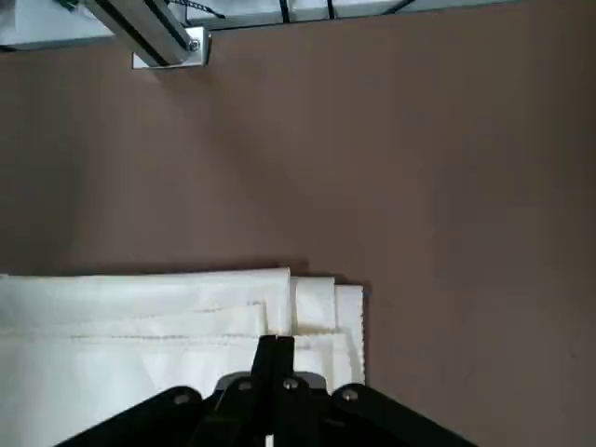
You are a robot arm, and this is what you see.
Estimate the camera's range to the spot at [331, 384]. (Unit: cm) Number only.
30.0
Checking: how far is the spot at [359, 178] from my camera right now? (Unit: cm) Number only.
32.1
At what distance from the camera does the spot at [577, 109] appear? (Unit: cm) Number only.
30.1
